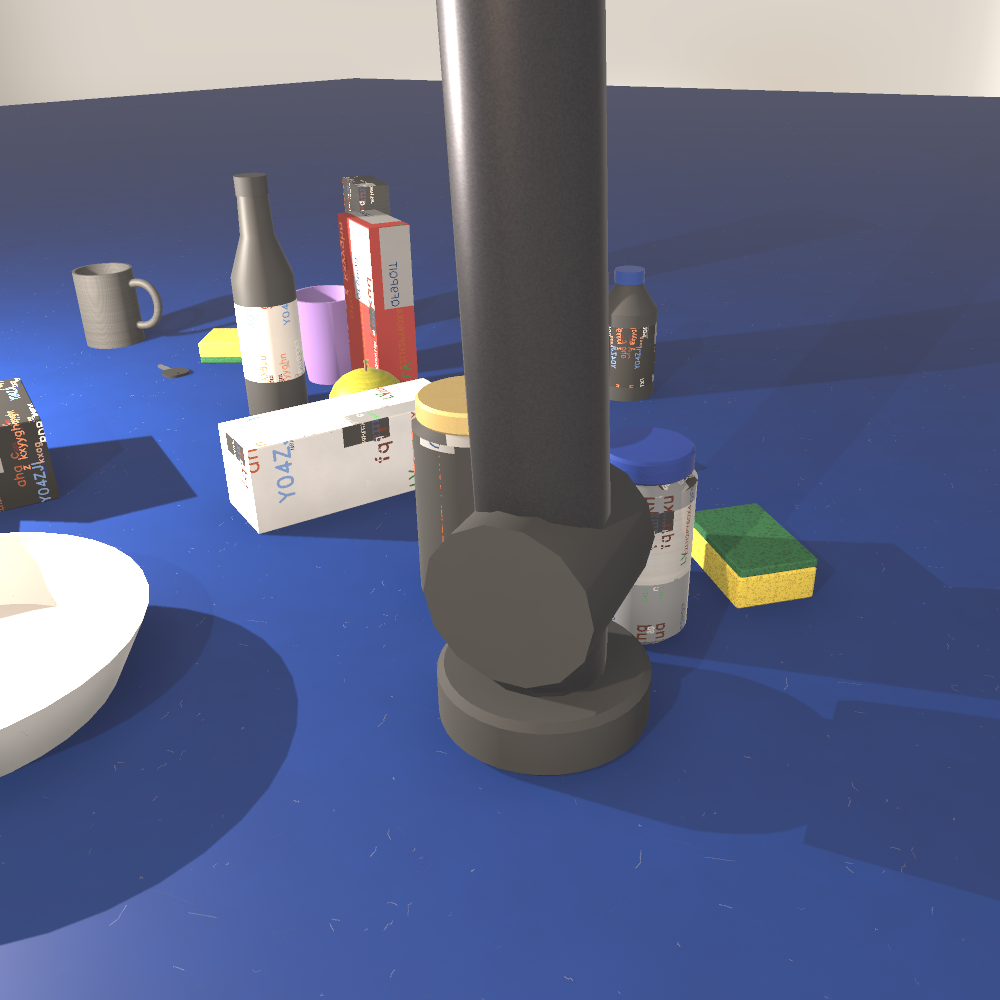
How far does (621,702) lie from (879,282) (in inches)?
44.06

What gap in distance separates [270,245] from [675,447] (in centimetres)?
50.7

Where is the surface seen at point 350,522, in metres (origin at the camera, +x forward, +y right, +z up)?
(0.773, -0.119, -0.018)

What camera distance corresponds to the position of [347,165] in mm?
2653

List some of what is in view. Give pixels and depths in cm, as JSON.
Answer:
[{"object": "box", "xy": [321, 456], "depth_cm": 76.1}]

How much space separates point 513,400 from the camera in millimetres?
444

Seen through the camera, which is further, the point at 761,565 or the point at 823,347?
the point at 823,347

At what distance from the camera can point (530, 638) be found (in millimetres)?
480

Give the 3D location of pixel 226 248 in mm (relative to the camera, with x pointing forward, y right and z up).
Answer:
(1712, -482, 443)

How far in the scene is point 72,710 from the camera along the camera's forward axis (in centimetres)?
52.6

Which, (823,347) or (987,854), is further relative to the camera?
(823,347)

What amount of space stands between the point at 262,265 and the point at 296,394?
0.131m

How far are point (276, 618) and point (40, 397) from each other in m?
0.556

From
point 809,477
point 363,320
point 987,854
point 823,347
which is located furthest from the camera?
point 823,347

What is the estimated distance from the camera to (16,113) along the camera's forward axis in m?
4.401

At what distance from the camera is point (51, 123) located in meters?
3.927

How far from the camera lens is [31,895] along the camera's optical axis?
0.447 metres

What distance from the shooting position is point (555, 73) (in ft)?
1.268
